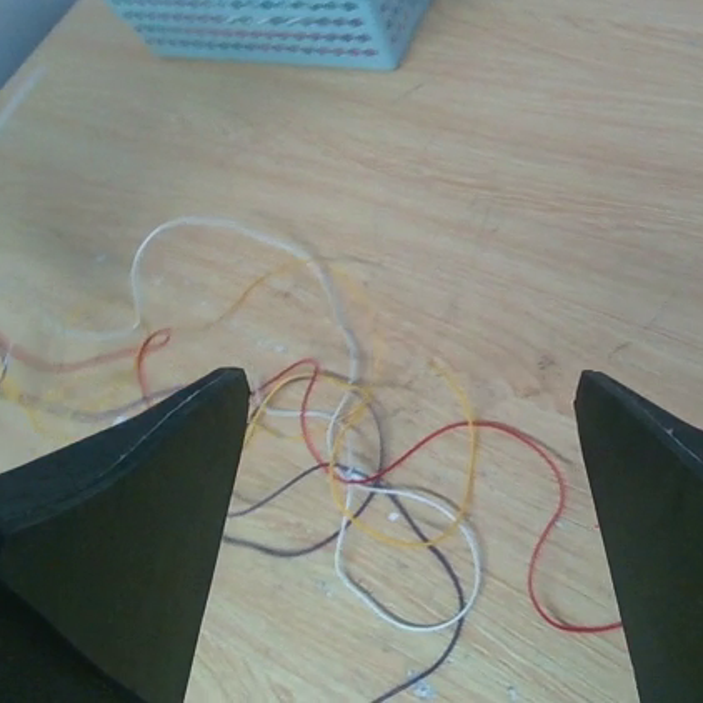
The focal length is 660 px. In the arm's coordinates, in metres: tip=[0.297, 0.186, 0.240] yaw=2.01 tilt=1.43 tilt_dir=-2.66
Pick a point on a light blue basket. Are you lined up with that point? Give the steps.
Light blue basket: pixel (365, 27)
Where the gripper would land if lowered straight down: (555, 560)
Error right in the picture ≈ -0.096 m
Error up in the picture ≈ 0.375 m
Picture right, in the arm's axes = (cos(yaw), sin(yaw)) = (cos(2.01), sin(2.01)) = (-0.425, 0.905)
Picture up, in the arm's axes = (-sin(yaw), cos(yaw)) = (-0.905, -0.425)
Move = error right × picture right + error up × picture up = -0.096 × (-0.425, 0.905) + 0.375 × (-0.905, -0.425) = (-0.299, -0.246) m
Target = tip + move = (0.297, 0.186) + (-0.299, -0.246) = (-0.002, -0.060) m
Distance to move = √((-0.299)² + (-0.246)²) = 0.387 m
Lined up (within 0.02 m)? 0.387 ≥ 0.02, so no
